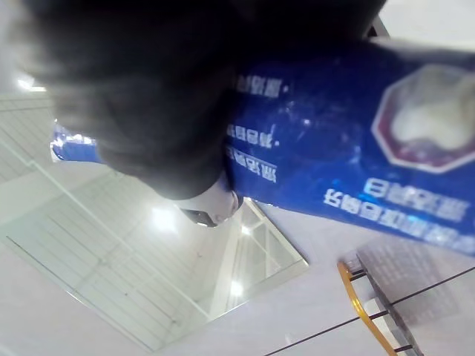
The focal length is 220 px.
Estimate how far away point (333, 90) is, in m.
0.065
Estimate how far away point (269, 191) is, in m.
0.087
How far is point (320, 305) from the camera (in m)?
0.582
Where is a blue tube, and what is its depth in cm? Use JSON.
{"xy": [349, 163], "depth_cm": 6.5}
